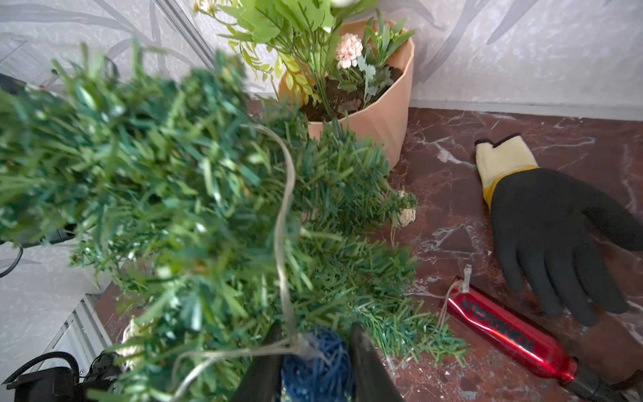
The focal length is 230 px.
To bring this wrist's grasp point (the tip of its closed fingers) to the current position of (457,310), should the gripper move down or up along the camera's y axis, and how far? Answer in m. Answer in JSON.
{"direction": "down", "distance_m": 0.070}

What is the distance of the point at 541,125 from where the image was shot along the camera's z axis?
36.1cm

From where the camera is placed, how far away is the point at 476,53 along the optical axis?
38.0 cm

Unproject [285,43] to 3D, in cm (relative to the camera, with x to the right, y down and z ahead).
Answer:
(-3.6, -19.1, 29.1)

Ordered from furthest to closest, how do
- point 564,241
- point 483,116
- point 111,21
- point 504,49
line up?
point 111,21, point 483,116, point 504,49, point 564,241

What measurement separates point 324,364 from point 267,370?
0.022 metres

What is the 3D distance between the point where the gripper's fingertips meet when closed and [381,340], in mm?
112

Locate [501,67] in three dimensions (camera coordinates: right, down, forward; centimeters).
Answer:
(31.5, -21.2, 37.9)

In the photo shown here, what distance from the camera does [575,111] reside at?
354 mm

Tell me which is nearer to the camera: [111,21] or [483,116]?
[483,116]

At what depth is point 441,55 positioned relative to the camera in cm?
40.8

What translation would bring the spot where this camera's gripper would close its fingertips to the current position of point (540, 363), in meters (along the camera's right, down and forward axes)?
(0.231, 0.103, 0.135)

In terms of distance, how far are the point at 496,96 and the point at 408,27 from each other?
20.2cm

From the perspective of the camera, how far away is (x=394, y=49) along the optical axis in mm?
306

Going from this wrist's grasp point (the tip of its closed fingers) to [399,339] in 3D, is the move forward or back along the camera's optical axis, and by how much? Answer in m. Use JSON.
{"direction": "forward", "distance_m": 0.080}

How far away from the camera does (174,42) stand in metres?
0.644

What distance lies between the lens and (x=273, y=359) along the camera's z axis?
0.073m

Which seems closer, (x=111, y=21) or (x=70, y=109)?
(x=70, y=109)

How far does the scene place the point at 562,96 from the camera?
37.0 cm

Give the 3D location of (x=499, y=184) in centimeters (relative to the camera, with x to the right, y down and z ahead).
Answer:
(26.6, -2.4, 32.4)

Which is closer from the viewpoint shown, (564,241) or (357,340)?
(357,340)

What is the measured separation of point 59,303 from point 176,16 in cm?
78.0

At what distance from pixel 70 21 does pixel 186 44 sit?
0.803 feet

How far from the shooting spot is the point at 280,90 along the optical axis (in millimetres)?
361

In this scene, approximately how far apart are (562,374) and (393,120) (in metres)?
0.312

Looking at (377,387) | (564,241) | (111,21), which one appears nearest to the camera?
(377,387)

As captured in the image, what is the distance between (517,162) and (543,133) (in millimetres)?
72
